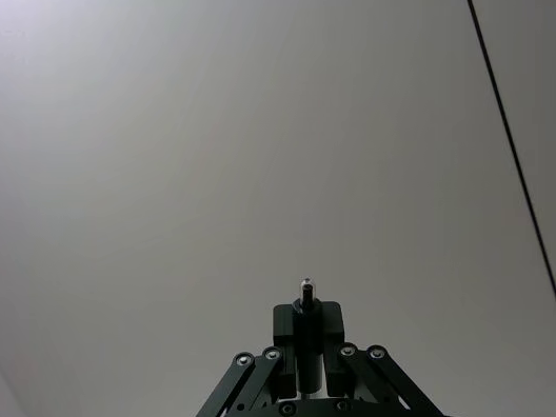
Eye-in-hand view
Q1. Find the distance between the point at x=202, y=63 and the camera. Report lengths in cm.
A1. 48.8

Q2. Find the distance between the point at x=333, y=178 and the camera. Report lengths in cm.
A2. 48.3

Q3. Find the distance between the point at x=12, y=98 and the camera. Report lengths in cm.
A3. 60.5

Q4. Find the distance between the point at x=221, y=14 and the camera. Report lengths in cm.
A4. 45.8

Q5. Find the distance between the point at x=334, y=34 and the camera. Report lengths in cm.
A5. 42.5

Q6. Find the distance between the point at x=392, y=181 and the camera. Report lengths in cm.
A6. 46.0

